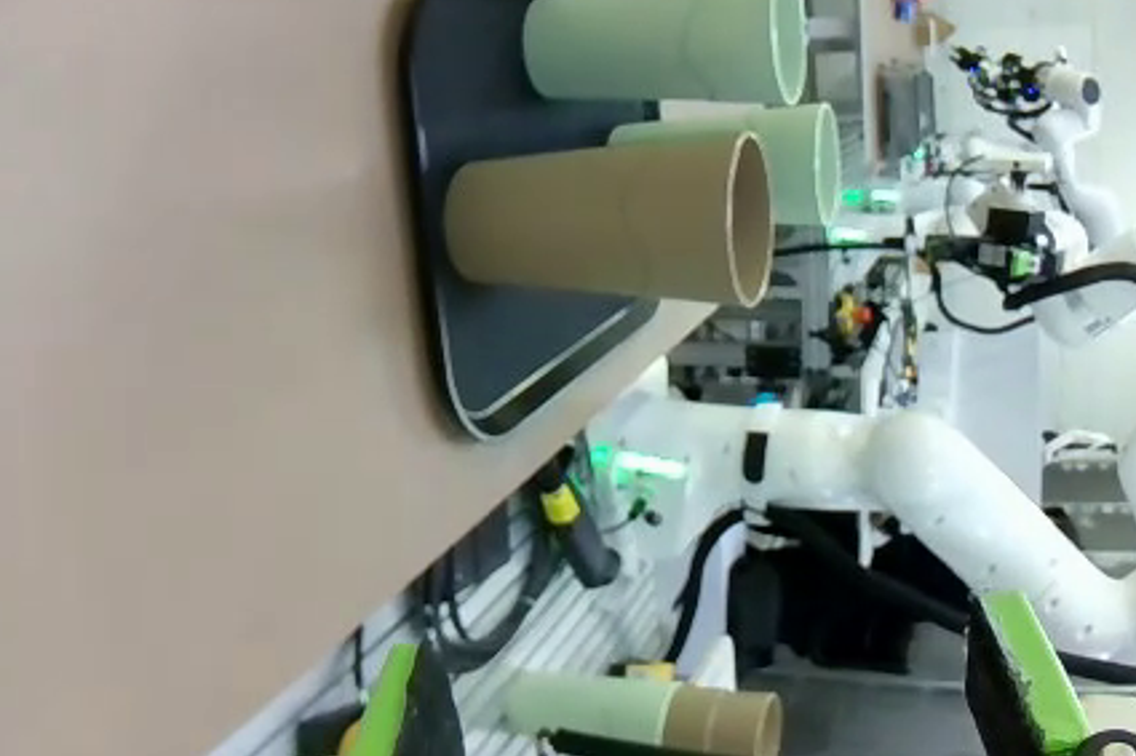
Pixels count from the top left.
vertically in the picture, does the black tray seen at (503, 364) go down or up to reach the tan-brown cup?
up
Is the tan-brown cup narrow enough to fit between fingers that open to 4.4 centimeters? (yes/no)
No
